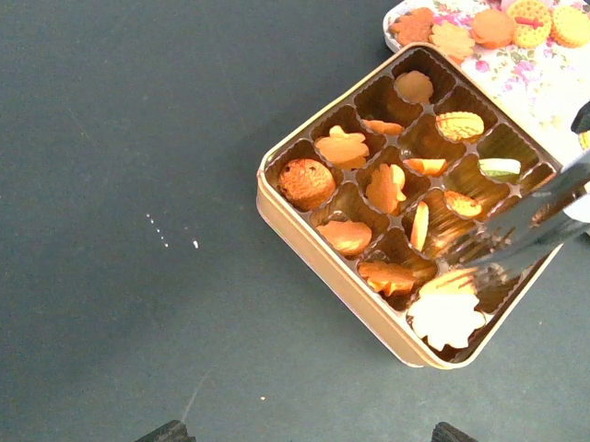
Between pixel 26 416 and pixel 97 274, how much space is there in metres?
0.093

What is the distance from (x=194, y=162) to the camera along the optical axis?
1.032 ft

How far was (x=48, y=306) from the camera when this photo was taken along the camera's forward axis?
27.0 cm

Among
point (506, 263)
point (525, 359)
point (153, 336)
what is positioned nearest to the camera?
point (506, 263)

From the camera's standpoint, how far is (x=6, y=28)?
1.095 ft

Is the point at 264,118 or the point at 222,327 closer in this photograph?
the point at 222,327

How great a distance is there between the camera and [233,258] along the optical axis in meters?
0.294

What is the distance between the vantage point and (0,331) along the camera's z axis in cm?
26.3

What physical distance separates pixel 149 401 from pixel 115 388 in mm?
24

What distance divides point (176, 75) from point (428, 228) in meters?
0.237

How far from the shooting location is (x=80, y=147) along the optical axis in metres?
0.308

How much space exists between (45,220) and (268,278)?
0.163 meters

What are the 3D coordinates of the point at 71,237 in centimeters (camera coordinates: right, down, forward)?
(-15.7, 1.1, 28.6)

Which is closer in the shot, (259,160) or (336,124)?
(336,124)

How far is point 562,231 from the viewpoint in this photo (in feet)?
0.499

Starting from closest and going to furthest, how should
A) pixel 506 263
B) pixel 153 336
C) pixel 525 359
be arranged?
pixel 506 263
pixel 153 336
pixel 525 359

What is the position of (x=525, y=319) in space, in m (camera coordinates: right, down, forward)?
(0.179, 0.077, 0.304)

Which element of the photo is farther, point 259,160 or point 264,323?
point 259,160

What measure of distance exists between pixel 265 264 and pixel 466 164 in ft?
0.539

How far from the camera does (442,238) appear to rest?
11.63 inches

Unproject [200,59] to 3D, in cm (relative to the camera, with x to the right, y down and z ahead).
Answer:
(-8.0, -13.8, 34.5)

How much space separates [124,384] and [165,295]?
2.40 inches

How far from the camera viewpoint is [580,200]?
0.139 metres
